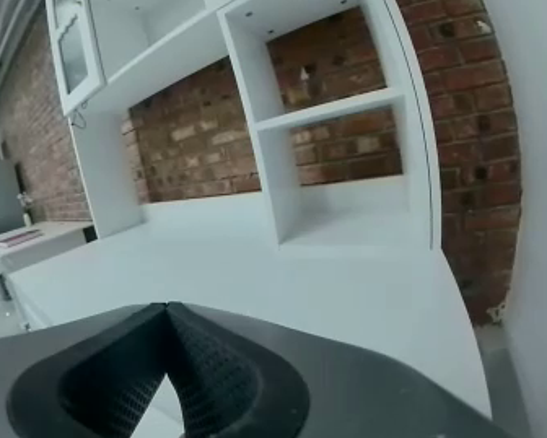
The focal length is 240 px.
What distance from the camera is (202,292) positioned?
1.322ft

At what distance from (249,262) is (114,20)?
0.846 metres

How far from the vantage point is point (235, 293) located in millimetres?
393

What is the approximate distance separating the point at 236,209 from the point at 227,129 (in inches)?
10.57

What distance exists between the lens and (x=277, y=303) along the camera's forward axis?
0.357m

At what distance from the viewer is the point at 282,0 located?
0.389 metres

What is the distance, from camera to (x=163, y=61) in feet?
1.682

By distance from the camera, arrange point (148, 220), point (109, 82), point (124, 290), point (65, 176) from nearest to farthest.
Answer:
point (124, 290), point (109, 82), point (148, 220), point (65, 176)

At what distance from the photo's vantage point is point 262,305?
0.357m

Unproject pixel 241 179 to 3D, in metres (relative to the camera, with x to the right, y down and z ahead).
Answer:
(-0.102, -0.130, 0.822)

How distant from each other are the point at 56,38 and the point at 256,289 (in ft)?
3.462

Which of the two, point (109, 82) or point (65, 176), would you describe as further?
point (65, 176)

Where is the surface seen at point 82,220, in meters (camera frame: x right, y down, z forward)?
(-1.240, 0.052, 1.294)

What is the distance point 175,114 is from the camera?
812 millimetres

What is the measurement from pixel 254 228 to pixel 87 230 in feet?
3.717

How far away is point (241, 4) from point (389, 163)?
1.734ft

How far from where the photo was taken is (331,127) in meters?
0.685

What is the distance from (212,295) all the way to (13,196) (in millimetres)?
2564

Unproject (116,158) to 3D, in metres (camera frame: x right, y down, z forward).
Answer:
(-0.615, -0.235, 0.817)

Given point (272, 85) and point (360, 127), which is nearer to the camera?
point (272, 85)

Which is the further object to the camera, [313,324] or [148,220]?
[148,220]

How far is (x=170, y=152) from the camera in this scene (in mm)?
878

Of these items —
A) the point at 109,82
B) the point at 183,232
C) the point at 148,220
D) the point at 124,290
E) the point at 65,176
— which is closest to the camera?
the point at 124,290
